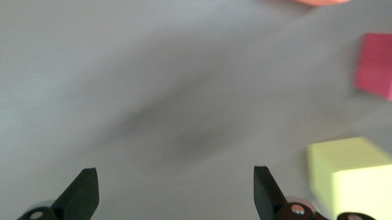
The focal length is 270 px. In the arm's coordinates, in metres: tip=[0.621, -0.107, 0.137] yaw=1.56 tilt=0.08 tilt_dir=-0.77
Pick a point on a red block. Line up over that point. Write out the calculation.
Red block: pixel (384, 67)
Spot straight below the gripper: (189, 106)
Error right in the picture ≈ 0.189 m
Error up in the picture ≈ 0.050 m
Picture right, in the arm's axes = (cos(yaw), sin(yaw)) = (cos(1.56), sin(1.56)) = (0.011, 1.000)
Picture up, in the arm's axes = (-sin(yaw), cos(yaw)) = (-1.000, 0.011)
Move = error right · picture right + error up · picture up = 0.189 · (0.011, 1.000) + 0.050 · (-1.000, 0.011) = (-0.048, 0.190) m
New position = tip + move = (0.621, -0.107) + (-0.048, 0.190) = (0.573, 0.083) m
Length of the move = √((-0.048)² + 0.190²) = 0.196 m
Lined up before moving (within 0.02 m)? 0.196 ≥ 0.02, so no
